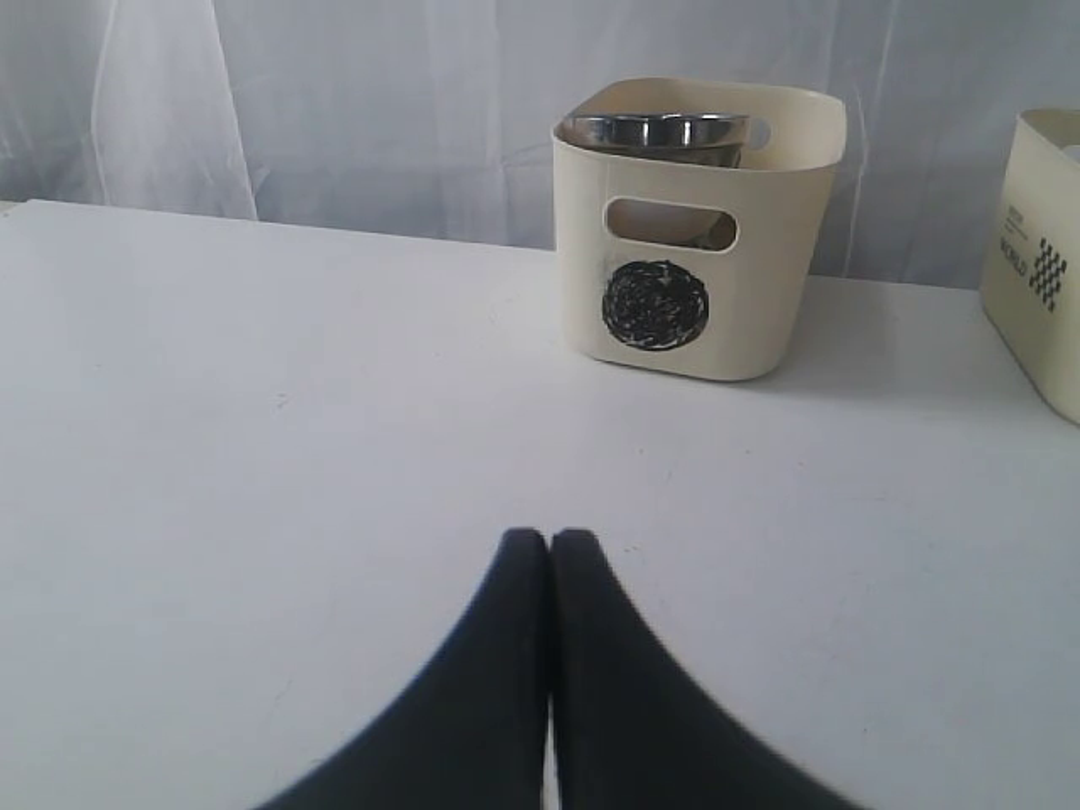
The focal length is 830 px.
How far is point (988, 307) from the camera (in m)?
0.697
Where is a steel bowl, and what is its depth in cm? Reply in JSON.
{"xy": [653, 132], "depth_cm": 69.2}
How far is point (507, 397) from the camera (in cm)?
56.7
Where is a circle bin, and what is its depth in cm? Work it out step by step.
Location: (699, 228)
Opposite edges: (555, 218), (816, 238)
Size in the image = sqrt((816 - 555)^2 + (238 - 218)^2) = 262 px
Physical size: about 18.0 cm
Distance = focal length * physical size / size in the image = 830 * 18.0 / 262 = 57.0 cm
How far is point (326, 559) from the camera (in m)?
0.415
